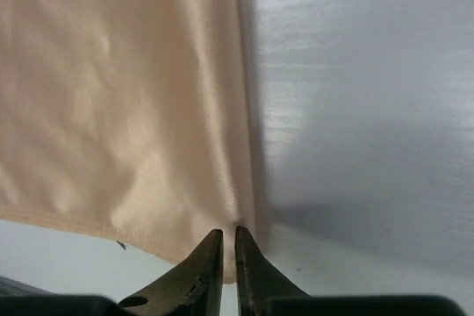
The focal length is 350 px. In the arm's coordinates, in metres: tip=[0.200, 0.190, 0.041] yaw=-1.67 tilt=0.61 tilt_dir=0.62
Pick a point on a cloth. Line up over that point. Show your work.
Cloth: pixel (104, 124)
Where the gripper would land: (241, 224)
Error right in the image ≈ -0.074 m
Error up in the image ≈ 0.040 m
Image right, in the arm's axes = (cos(yaw), sin(yaw)) = (cos(-1.67), sin(-1.67)) = (-0.099, -0.995)
Image up, in the arm's axes = (-sin(yaw), cos(yaw)) = (0.995, -0.099)
Move = error right · image right + error up · image up = -0.074 · (-0.099, -0.995) + 0.040 · (0.995, -0.099) = (0.047, 0.070) m
New position = tip + move = (0.200, 0.190) + (0.047, 0.070) = (0.247, 0.260) m
Length of the move = √(0.047² + 0.070²) = 0.084 m
Lined up to begin with (within 0.02 m)? 0.084 ≥ 0.02, so no
